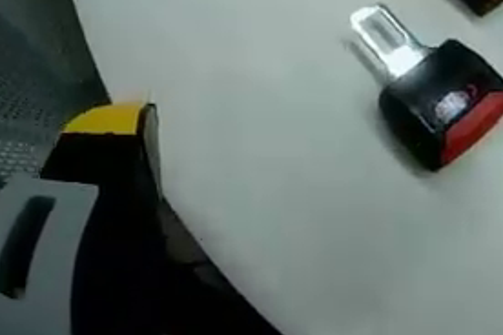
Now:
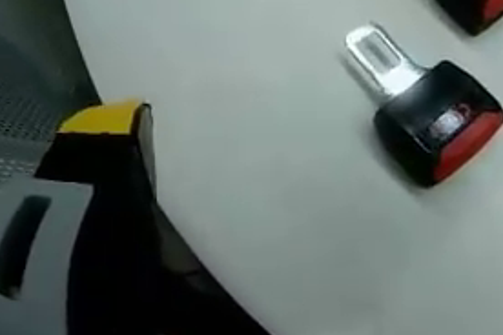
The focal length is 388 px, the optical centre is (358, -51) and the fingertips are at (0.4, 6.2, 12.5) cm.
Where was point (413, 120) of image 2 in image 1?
[418, 101]
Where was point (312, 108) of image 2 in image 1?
[317, 90]
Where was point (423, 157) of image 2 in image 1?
[429, 139]
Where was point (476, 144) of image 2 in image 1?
[483, 126]
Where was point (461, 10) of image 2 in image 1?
out of view
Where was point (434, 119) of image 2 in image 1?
[439, 99]
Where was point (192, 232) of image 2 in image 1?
[198, 225]
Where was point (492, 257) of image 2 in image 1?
[499, 242]
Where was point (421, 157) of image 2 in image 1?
[427, 139]
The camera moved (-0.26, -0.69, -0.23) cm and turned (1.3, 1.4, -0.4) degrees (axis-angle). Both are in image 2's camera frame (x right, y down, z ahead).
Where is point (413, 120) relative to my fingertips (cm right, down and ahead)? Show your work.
In image 1: (418, 101)
Lens distortion: too large to triangulate
Depth ≈ 16.7 cm
Right of the camera ≈ 2.5 cm
Down from the camera ≈ 8.0 cm
Offset = (right, down, depth) - fingertips = (2.5, 8.0, 16.7) - (0.4, 6.2, 12.5) = (2.1, 1.8, 4.2) cm
Between the fingers? no
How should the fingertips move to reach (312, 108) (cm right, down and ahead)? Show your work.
In image 1: (317, 90)
Lens distortion: too large to triangulate
Depth ≈ 18.9 cm
Right of the camera ≈ -2.4 cm
Down from the camera ≈ 8.3 cm
Offset = (right, down, depth) - fingertips = (-2.4, 8.3, 18.9) - (0.4, 6.2, 12.5) = (-2.8, 2.1, 6.4) cm
Between the fingers? no
